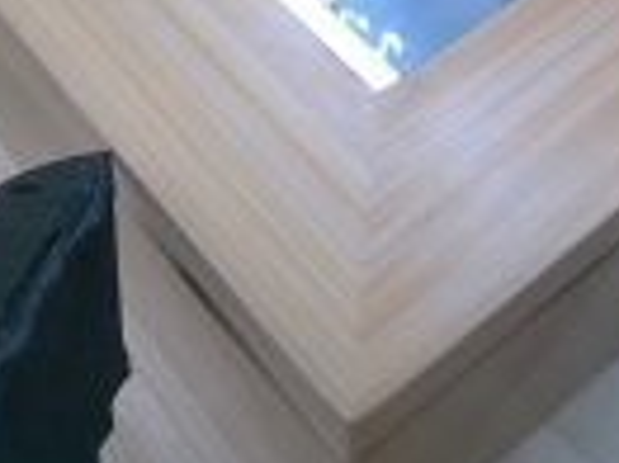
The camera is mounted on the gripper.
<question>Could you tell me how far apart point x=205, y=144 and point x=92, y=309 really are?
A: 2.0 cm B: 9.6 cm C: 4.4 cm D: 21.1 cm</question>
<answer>A: 2.0 cm</answer>
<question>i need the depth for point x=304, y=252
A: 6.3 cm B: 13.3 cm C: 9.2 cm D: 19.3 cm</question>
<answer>C: 9.2 cm</answer>
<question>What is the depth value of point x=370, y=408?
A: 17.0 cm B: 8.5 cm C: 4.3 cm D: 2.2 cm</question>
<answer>B: 8.5 cm</answer>
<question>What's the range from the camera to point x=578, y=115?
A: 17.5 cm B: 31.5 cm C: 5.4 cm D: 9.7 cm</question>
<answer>D: 9.7 cm</answer>
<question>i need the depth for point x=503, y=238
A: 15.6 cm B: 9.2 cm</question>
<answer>B: 9.2 cm</answer>
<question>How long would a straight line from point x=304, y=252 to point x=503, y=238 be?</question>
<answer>1.8 cm</answer>
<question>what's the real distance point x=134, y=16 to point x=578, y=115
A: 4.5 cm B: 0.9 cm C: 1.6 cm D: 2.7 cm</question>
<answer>A: 4.5 cm</answer>
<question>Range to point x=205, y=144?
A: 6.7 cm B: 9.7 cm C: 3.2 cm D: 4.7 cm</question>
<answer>B: 9.7 cm</answer>
